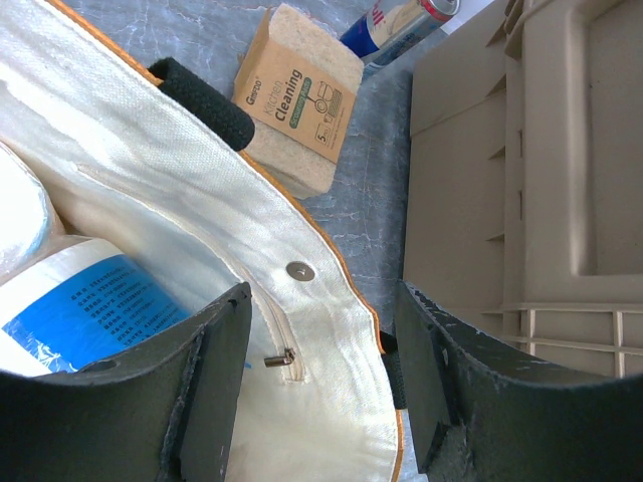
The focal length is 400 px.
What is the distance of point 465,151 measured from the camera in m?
0.377

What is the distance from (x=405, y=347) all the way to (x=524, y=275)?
14.7 cm

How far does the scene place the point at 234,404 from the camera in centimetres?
12.1

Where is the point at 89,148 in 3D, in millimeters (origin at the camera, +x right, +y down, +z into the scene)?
(-85, -33, 139)

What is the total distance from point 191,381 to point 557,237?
21.8 cm

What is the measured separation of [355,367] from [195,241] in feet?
0.346

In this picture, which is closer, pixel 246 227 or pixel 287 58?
pixel 246 227

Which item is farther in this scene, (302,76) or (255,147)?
(302,76)

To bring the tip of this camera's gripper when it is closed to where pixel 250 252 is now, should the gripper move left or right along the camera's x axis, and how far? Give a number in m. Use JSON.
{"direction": "left", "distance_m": 0.033}

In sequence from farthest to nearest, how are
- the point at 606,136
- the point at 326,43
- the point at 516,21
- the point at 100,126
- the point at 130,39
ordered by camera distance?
the point at 326,43 → the point at 130,39 → the point at 516,21 → the point at 606,136 → the point at 100,126

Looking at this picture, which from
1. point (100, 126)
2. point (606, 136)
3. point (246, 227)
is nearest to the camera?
point (100, 126)

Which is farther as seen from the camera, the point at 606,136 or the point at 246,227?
the point at 606,136

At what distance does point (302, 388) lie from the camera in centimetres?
23.3

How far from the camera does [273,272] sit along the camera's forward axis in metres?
0.192

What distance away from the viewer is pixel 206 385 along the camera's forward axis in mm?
92

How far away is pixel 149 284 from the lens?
0.211 meters

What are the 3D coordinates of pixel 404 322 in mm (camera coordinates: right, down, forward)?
(25, 26, 128)

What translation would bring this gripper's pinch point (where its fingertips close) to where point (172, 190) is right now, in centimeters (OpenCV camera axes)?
(-5.7, -4.0, 0.1)

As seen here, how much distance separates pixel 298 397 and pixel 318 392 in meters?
0.015

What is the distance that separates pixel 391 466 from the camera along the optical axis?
0.196 meters

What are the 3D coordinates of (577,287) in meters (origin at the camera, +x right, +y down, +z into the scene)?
(0.135, 0.025, 0.211)

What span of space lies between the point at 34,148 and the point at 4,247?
49mm

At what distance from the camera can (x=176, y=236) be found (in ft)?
0.661

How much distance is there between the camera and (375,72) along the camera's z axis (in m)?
0.423

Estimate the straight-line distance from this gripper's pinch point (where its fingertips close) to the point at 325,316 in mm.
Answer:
61

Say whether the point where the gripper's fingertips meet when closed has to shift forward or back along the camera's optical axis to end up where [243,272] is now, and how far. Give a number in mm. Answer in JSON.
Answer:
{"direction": "forward", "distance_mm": 55}

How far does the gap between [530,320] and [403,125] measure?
0.314 meters
